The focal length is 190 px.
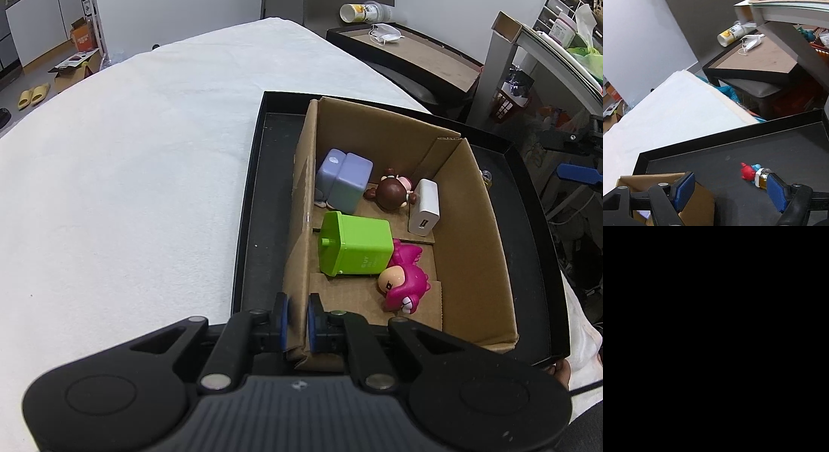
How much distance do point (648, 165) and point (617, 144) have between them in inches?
8.90

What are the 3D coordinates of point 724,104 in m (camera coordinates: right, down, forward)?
(0.021, -0.022, 0.459)

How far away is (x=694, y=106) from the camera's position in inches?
20.26

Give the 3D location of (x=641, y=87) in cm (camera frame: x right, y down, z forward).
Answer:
(-66.3, -23.9, 157.2)

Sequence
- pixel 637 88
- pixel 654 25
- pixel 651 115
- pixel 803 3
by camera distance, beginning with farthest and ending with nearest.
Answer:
1. pixel 637 88
2. pixel 654 25
3. pixel 651 115
4. pixel 803 3

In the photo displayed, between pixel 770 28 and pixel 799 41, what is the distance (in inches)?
3.33

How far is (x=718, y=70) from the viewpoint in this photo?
1.936 ft

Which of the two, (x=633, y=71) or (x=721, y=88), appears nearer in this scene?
(x=721, y=88)

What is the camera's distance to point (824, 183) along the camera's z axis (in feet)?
0.749

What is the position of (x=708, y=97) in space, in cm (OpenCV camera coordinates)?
(-2.1, -4.4, 51.4)

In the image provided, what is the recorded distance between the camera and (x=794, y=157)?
11.00 inches

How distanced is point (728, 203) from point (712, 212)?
4.0 centimetres

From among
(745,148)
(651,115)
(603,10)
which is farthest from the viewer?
(603,10)

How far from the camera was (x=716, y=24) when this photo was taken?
30.29 inches

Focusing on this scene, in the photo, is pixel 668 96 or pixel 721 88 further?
pixel 668 96

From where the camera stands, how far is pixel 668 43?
60.13 inches

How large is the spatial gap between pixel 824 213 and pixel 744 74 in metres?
0.408

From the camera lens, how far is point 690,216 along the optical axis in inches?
8.11

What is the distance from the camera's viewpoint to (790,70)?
404mm

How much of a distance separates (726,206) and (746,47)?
0.572 m

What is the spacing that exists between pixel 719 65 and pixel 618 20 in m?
1.135

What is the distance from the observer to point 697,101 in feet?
1.718

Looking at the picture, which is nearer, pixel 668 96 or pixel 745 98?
pixel 745 98
